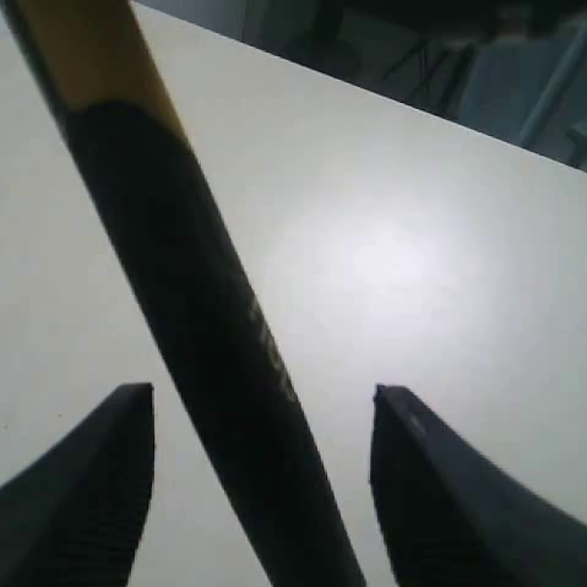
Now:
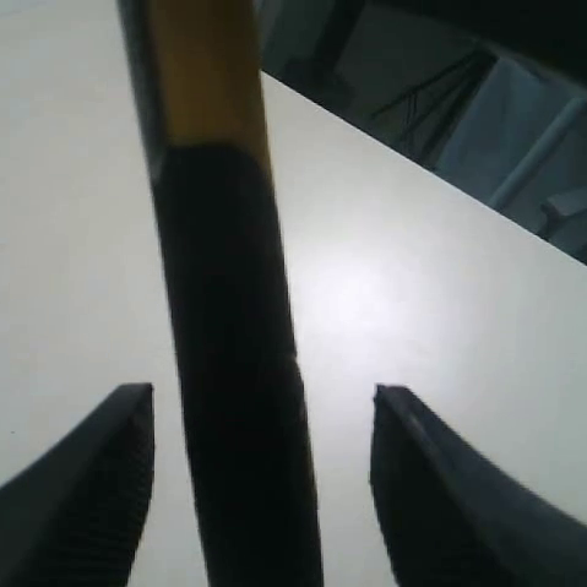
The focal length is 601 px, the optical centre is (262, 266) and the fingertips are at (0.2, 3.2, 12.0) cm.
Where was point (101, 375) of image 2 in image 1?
[129, 366]
